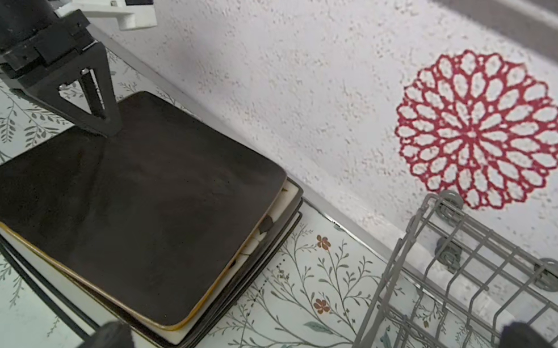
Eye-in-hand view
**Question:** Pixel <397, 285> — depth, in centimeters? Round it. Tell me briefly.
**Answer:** The camera sees pixel <397, 285> at a depth of 44cm.

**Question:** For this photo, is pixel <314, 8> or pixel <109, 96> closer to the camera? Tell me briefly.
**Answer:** Comparing how far pixel <314, 8> and pixel <109, 96> are from the camera, the nearer is pixel <109, 96>.

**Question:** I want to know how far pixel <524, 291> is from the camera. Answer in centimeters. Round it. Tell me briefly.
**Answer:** The depth of pixel <524, 291> is 41cm.

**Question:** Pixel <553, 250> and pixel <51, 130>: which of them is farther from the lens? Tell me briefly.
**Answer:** Between pixel <553, 250> and pixel <51, 130>, the object deeper in the scene is pixel <51, 130>.

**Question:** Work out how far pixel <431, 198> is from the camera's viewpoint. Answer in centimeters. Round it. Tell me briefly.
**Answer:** Seen from the camera, pixel <431, 198> lies at a depth of 45cm.

